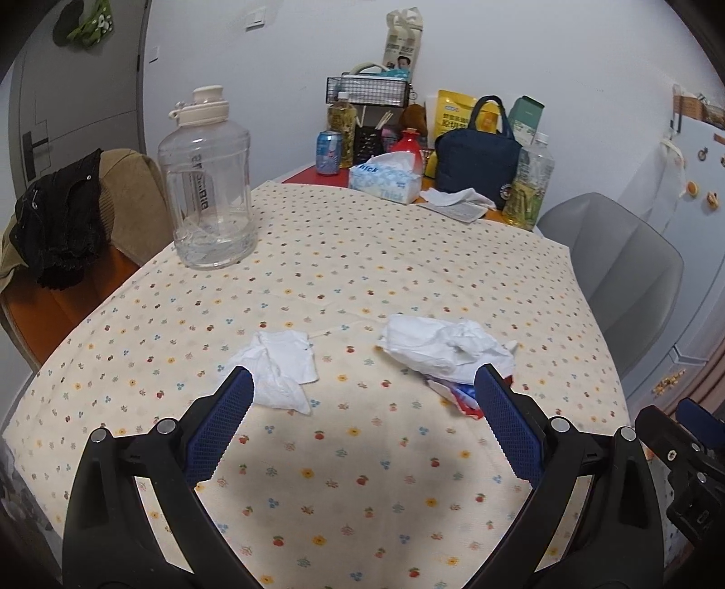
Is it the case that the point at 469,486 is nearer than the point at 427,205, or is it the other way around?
the point at 469,486

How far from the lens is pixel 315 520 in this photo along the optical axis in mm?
131

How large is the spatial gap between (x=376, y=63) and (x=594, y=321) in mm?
955

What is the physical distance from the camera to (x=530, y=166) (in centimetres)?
48.0

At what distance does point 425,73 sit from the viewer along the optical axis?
0.72 meters

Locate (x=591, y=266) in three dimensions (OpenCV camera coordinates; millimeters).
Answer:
(616, -63, 559)

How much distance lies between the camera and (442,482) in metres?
0.16

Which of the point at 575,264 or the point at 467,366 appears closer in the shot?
the point at 467,366

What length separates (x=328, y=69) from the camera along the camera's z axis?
763 mm

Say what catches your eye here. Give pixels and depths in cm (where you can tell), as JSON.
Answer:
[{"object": "tissue box", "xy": [385, 178], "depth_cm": 52.8}, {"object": "small crumpled white tissue", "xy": [283, 369], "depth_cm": 21.2}, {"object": "big clear water jug", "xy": [208, 181]}, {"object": "dotted tablecloth", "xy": [363, 280], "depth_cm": 33.4}, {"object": "navy bag", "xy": [476, 163], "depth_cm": 58.2}, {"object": "larger crumpled tissue", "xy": [442, 344], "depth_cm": 20.3}]

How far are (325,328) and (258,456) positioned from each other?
0.14 meters

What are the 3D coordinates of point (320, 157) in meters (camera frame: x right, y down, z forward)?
(-0.106, -0.339, 0.654)

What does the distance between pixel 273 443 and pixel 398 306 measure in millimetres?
193

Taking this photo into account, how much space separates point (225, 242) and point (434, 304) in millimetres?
266

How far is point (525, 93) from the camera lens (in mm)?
657

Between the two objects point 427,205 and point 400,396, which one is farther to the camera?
point 427,205

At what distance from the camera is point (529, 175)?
49.1 centimetres

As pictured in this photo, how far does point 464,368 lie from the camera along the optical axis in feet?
0.66
